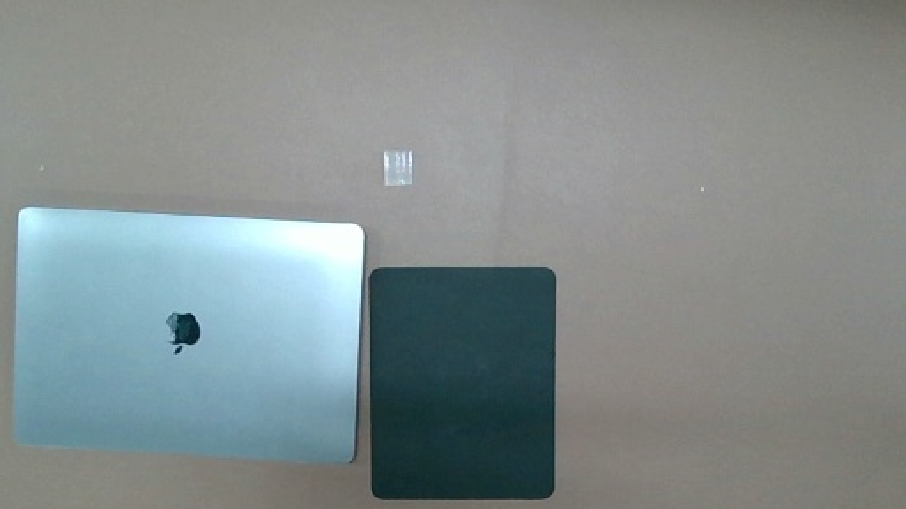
Prompt: The laptop at (x=179, y=333) width?
Response: 8.2in

Prompt: Guess how far the laptop at (x=179, y=333) is from the lens.
Response: 23.3in

Prompt: Can u tell how long the laptop at (x=179, y=333) is
Response: 11.8in

